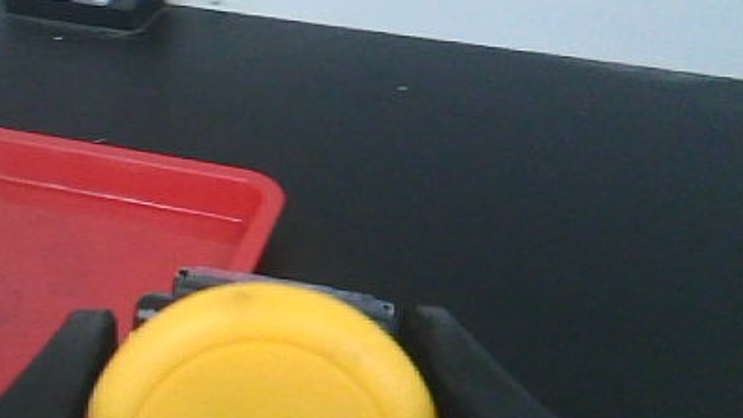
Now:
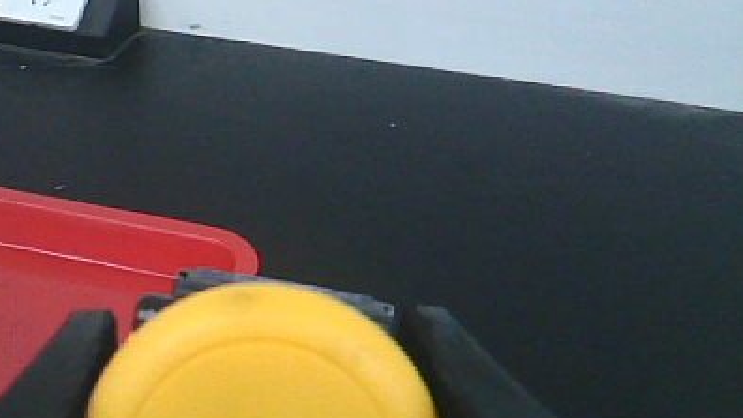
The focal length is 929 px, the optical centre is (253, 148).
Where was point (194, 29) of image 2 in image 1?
[215, 4]
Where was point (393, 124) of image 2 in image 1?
[403, 89]
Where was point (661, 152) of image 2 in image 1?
[652, 114]
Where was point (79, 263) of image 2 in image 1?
[121, 203]
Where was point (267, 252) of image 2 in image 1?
[290, 195]
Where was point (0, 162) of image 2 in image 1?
[44, 119]
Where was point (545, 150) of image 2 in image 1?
[544, 112]
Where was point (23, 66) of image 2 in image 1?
[59, 38]
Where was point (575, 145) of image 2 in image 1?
[572, 107]
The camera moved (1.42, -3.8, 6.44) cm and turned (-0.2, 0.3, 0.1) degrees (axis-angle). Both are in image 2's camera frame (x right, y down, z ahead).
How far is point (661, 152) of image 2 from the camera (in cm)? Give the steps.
Match in image 1: (652, 114)
Lens distortion: small
Corrected for the turn = (652, 114) rotated by (0.2, -0.3, -0.1) degrees = (646, 110)
Shift in y = 110 − 152 = -42 px
Pixels from centre = 110 − 148 = -38 px
Depth = (focal length × move down − pixels from centre × move ahead) / shift = (929 × (-3.8) − (-38) × 6.44) / (-42) = (-3530.2 − (-244.72)) / (-42) = -3285.48 / (-42) = 78.2 cm
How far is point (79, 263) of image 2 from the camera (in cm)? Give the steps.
Match in image 1: (121, 203)
Lens distortion: small
Corrected for the turn = (121, 203) rotated by (0.2, -0.3, -0.1) degrees = (116, 200)
Shift in y = 200 − 263 = -63 px
Pixels from centre = 200 − 148 = 52 px
Depth = (focal length × move down − pixels from centre × move ahead) / shift = (929 × (-3.8) − 52 × 6.44) / (-63) = (-3530.2 − 334.88) / (-63) = -3865.08 / (-63) = 61.4 cm
